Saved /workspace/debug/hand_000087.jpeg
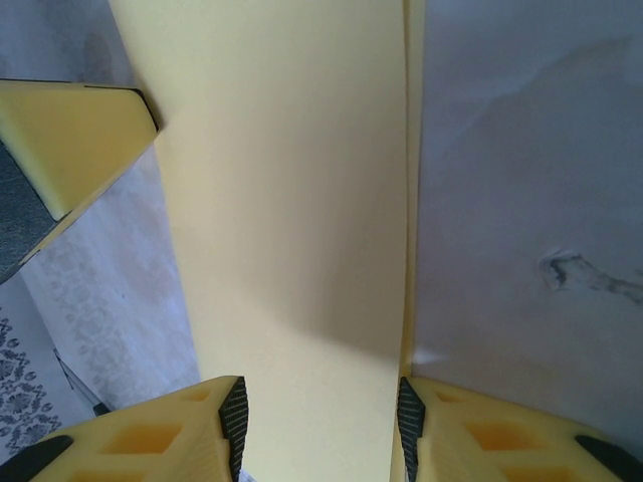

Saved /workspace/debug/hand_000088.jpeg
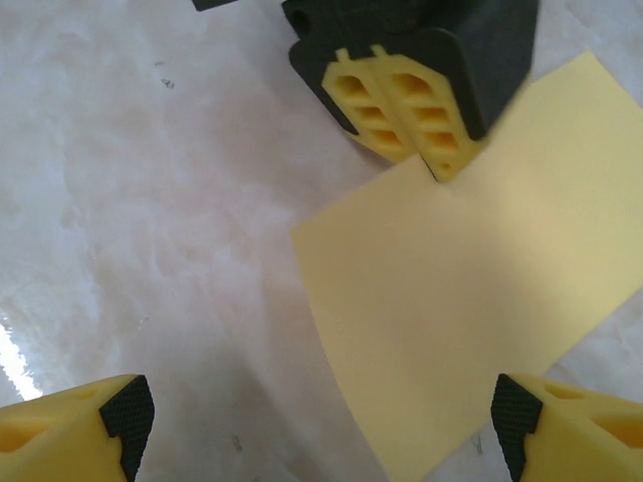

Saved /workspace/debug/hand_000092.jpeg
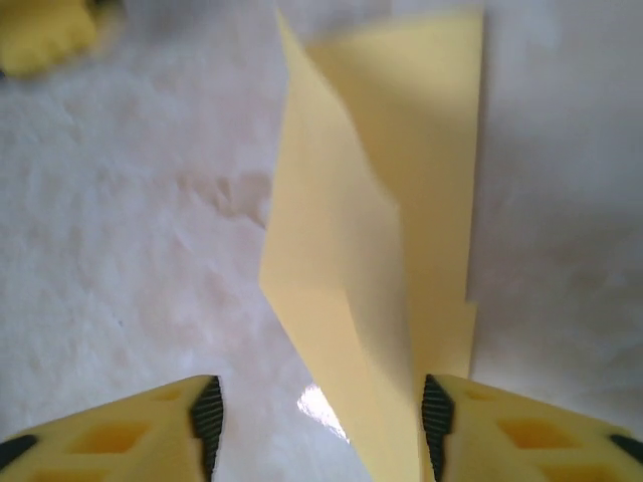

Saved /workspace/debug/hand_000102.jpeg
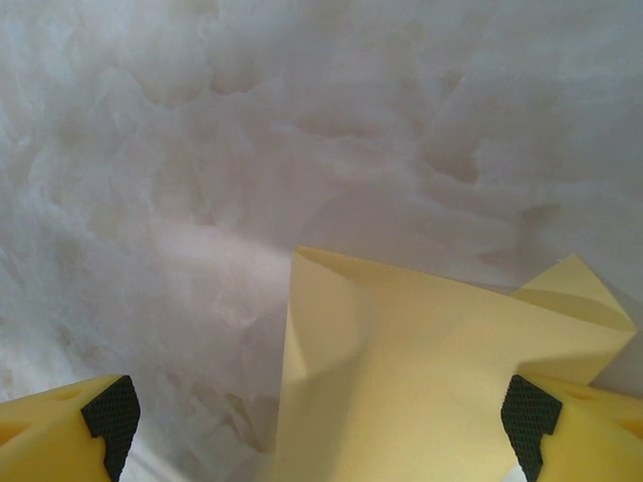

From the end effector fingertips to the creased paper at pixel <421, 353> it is 0.029 meters.
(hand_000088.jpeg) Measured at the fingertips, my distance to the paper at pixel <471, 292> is 0.089 meters.
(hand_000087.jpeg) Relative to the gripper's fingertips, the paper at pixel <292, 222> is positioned 0.008 meters left, 0.035 meters up and 0.022 meters forward.
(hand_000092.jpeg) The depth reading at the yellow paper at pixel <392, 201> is 0.157 meters.
